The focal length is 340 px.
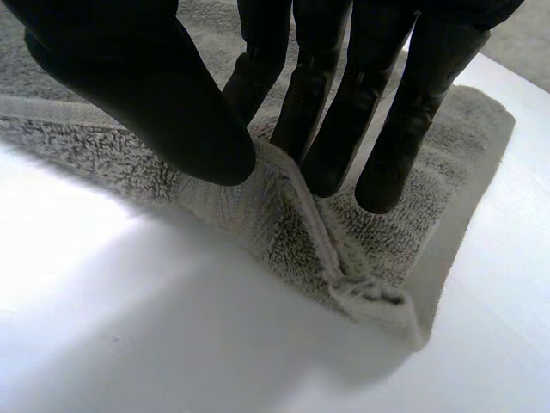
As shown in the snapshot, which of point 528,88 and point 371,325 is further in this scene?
point 528,88

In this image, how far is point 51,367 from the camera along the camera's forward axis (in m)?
0.10

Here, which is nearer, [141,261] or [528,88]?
[141,261]

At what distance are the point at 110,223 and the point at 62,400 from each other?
6.1 centimetres

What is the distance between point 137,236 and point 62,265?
27 millimetres

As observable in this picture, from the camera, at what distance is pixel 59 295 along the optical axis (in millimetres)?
113

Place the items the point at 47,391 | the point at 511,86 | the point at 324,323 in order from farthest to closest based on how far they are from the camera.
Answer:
the point at 511,86
the point at 324,323
the point at 47,391

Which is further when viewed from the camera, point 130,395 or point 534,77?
point 534,77

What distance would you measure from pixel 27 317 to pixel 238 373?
0.07 metres

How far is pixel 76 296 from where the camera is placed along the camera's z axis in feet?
0.37

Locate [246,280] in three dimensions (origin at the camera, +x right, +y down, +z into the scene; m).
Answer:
(-0.010, 0.030, 0.134)

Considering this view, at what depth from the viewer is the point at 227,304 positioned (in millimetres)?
126

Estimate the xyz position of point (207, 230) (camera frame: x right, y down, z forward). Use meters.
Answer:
(-0.025, 0.010, 0.134)

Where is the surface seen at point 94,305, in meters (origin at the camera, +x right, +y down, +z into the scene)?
(-0.060, 0.034, 0.114)

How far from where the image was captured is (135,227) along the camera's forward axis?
135 mm

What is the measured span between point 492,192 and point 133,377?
25.2cm

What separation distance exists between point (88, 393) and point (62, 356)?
14 mm

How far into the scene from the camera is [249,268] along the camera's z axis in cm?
13.5

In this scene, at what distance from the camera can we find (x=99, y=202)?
138 mm

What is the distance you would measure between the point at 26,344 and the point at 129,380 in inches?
1.30

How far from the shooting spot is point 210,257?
5.33 inches

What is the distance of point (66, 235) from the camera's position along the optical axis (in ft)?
0.41

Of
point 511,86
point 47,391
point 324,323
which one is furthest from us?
point 511,86
